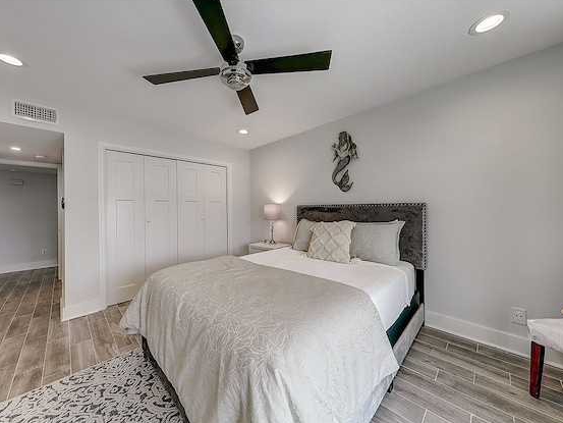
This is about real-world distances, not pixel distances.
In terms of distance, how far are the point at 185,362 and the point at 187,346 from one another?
0.07m

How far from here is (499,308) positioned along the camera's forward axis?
214 centimetres

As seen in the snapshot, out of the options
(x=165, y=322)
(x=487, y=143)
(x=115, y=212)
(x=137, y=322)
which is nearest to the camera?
(x=165, y=322)

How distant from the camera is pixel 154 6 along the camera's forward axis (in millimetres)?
1382

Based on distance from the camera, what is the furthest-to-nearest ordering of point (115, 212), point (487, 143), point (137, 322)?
point (115, 212) → point (487, 143) → point (137, 322)

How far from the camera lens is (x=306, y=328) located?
3.54 ft

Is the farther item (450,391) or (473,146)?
(473,146)

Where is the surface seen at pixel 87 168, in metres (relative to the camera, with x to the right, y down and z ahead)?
(-2.31, -0.51, 2.75)

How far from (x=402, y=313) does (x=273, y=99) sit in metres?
2.40

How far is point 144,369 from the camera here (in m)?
1.82

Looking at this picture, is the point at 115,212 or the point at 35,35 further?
the point at 115,212

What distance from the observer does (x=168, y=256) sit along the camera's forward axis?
3528mm

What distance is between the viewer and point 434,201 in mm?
2465

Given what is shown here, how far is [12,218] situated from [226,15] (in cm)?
603

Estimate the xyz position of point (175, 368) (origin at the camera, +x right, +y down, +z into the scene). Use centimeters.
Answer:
(-58, 86, 129)

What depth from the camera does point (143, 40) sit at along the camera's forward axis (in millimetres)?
1646

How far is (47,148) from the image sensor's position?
313cm

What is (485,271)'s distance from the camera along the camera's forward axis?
220 cm

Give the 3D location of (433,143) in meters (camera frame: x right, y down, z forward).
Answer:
(1.53, -0.69, 2.46)

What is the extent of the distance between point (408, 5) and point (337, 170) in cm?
188

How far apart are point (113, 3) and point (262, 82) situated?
1177 millimetres

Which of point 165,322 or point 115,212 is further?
point 115,212

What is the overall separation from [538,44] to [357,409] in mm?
2788
